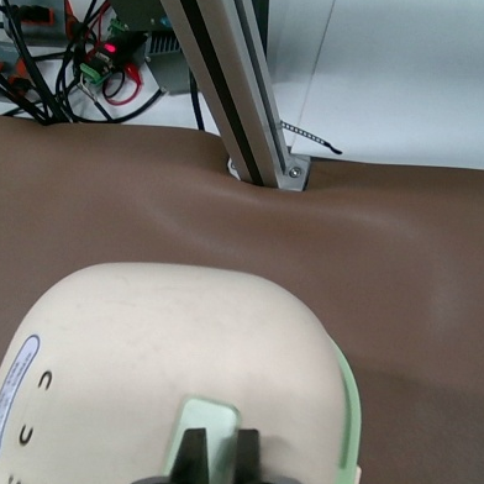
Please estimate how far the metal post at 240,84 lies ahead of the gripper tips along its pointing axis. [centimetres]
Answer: 19.2 centimetres from the fingertips.
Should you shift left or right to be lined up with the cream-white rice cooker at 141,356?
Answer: Left for the cream-white rice cooker at 141,356.
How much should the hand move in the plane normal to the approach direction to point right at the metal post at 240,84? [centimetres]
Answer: Go 0.2 centimetres to the left and 16.5 centimetres up.
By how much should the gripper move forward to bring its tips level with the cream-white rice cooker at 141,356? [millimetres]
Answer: About 34 millimetres.
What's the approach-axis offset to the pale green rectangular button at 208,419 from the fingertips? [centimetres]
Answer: I'd say 1.6 centimetres.
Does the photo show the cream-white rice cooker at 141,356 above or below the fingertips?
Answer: The cream-white rice cooker at 141,356 appears above the fingertips in the photo.
